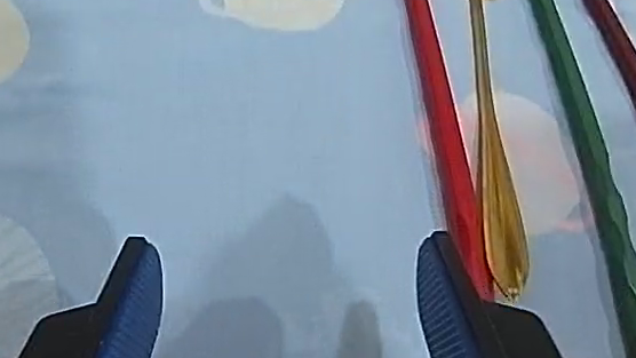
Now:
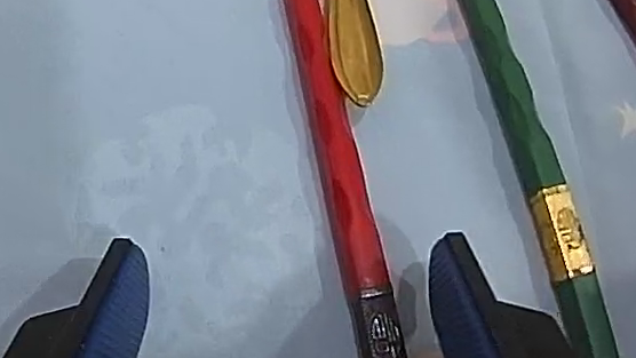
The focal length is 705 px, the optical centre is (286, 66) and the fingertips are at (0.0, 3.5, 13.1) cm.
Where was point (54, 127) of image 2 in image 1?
[232, 298]
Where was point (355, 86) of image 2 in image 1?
[504, 276]
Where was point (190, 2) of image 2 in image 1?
[358, 183]
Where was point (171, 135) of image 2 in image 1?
[340, 312]
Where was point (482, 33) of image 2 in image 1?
[604, 218]
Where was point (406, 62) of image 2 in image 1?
[544, 252]
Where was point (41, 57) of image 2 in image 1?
[218, 227]
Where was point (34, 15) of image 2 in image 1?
[210, 183]
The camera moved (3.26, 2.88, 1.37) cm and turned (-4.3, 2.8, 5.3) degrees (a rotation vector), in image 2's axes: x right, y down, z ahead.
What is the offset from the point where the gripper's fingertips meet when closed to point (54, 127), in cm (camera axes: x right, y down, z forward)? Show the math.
Match in image 1: (232, 298)
Lens distortion: small
Corrected for the turn = (232, 298) rotated by (4.3, -2.8, -5.3) degrees = (218, 247)
Disparity in x = 218 - 54 = 164 px
Pixels from centre = 218 - 286 = -68 px
Depth = (focal length · move right - pixels from centre · move ahead) / disparity = (705 · 3.26 - (-68) · 1.37) / 164 = (2298.3 - (-93.16)) / 164 = 2391.46 / 164 = 14.6 cm
Right of the camera ≈ -5.0 cm
Down from the camera ≈ 1.3 cm
Offset = (right, down, depth) - fingertips = (-5.0, 1.3, 14.6) - (0.0, 3.5, 13.1) = (-5.0, -2.2, 1.5) cm
Between the fingers? no
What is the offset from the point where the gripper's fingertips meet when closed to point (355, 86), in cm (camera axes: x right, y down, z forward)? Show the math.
Match in image 1: (504, 276)
Lens distortion: too large to triangulate
Estimated depth ≈ 14.6 cm
Right of the camera = (x - centre x) · depth / focal length = (355 - 286) · 14.6 / 705 = 1.4 cm
Down from the camera = (y - centre y) · depth / focal length = (86 - 66) · 14.6 / 705 = 0.4 cm
Offset = (right, down, depth) - fingertips = (1.4, 0.4, 14.6) - (0.0, 3.5, 13.1) = (1.4, -3.1, 1.5) cm
Between the fingers? no
